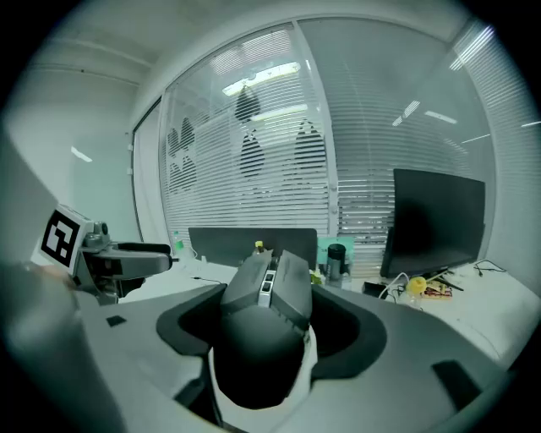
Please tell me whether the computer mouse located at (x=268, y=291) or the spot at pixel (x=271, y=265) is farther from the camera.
the spot at pixel (x=271, y=265)
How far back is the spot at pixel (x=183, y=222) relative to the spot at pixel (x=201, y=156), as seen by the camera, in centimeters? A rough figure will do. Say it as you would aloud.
sixteen centimetres
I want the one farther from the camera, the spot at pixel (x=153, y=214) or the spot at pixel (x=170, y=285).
the spot at pixel (x=153, y=214)
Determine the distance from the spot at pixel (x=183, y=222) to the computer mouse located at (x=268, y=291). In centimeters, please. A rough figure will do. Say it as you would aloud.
one hundred four centimetres
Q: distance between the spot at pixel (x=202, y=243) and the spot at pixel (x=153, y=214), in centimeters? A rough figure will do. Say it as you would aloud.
ninety-four centimetres
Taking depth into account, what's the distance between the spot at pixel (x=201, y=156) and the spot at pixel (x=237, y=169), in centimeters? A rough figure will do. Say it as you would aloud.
thirty-one centimetres
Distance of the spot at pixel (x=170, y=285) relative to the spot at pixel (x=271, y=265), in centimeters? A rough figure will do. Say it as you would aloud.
seventy-four centimetres
